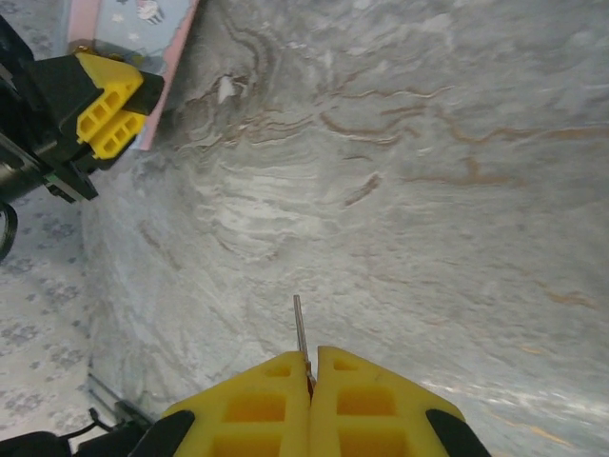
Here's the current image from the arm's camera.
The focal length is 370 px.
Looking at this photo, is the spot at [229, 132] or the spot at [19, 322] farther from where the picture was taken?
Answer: spot at [19, 322]
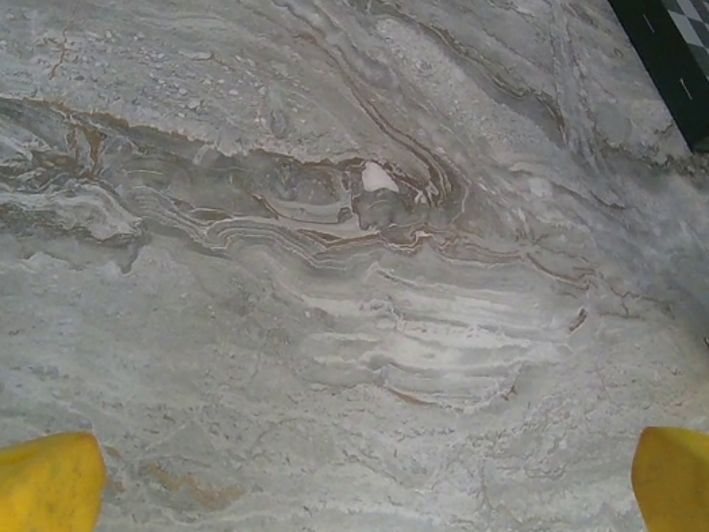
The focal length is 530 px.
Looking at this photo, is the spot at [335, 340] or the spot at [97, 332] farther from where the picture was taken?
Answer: spot at [335, 340]
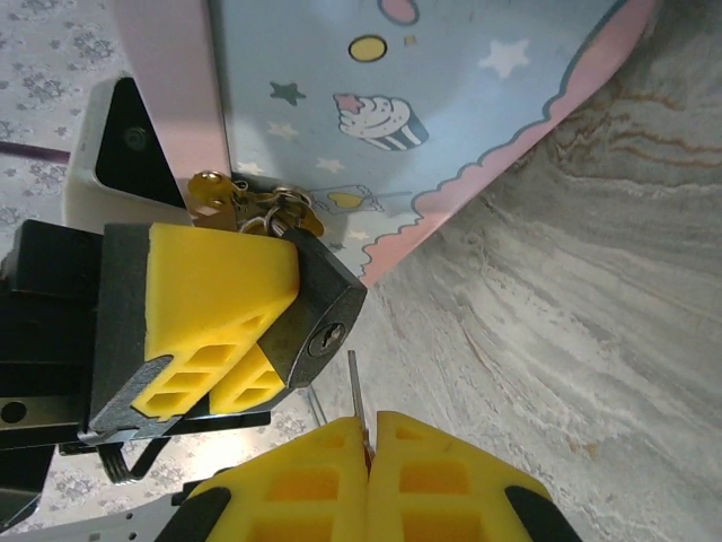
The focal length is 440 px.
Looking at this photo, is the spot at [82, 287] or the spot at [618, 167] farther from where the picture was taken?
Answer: spot at [82, 287]
